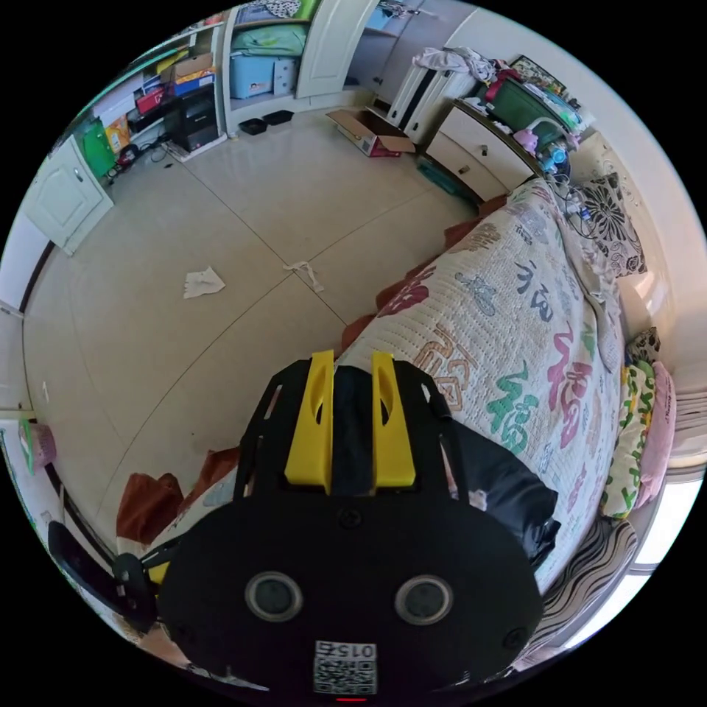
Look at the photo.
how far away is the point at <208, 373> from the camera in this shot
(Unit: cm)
49.4 cm
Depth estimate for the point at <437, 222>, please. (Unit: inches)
30.7 in
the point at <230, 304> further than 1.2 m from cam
Nope
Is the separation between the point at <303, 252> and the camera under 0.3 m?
Nope
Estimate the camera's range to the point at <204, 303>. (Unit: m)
0.514 m
